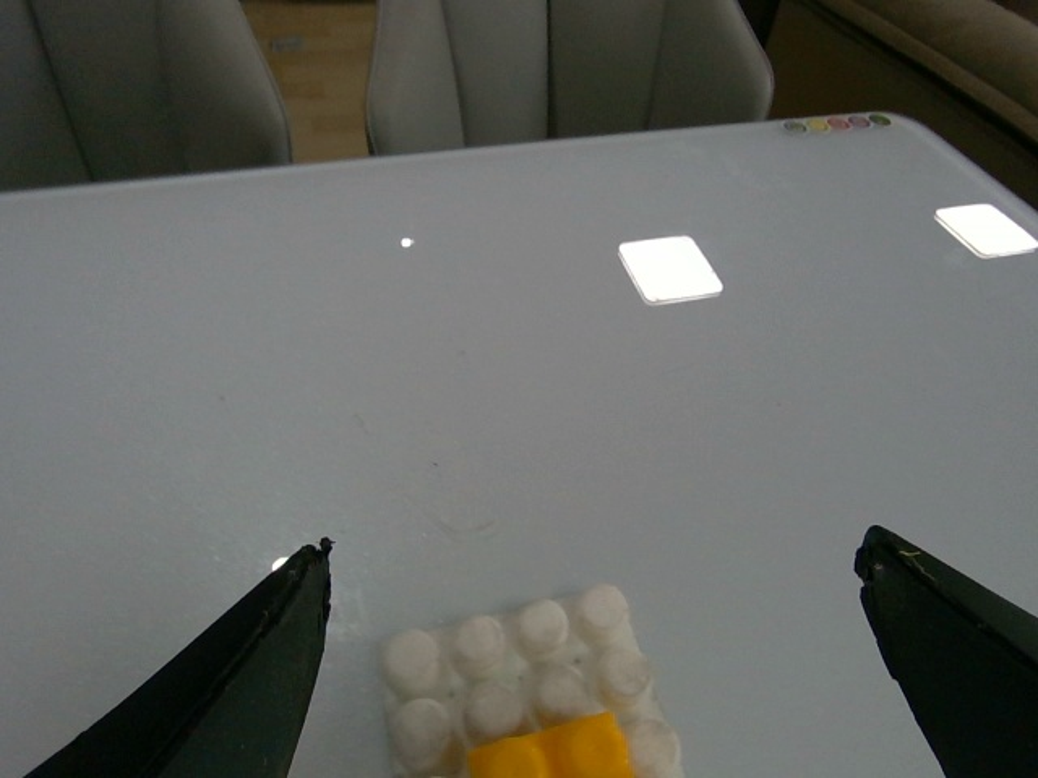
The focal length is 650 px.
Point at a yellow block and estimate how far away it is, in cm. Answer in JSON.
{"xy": [550, 754], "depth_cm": 25.0}
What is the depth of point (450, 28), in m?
0.737
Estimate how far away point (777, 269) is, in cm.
56.3
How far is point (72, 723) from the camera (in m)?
0.300
